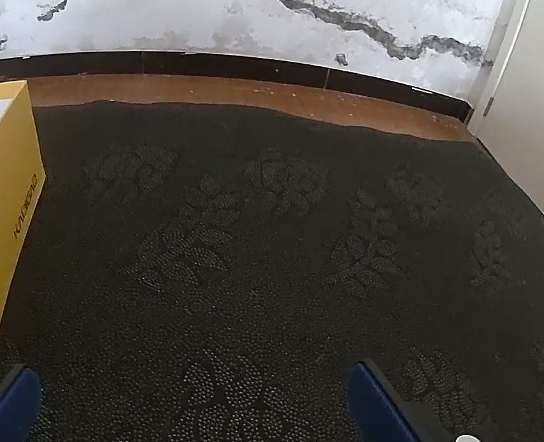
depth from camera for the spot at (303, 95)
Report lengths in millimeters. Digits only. 1622
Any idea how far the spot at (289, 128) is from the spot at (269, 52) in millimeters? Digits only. 1228
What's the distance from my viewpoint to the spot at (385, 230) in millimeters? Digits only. 385
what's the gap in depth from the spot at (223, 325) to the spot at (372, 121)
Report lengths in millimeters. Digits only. 1319
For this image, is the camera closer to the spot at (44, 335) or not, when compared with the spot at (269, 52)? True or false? true
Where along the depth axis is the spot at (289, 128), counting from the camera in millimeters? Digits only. 488
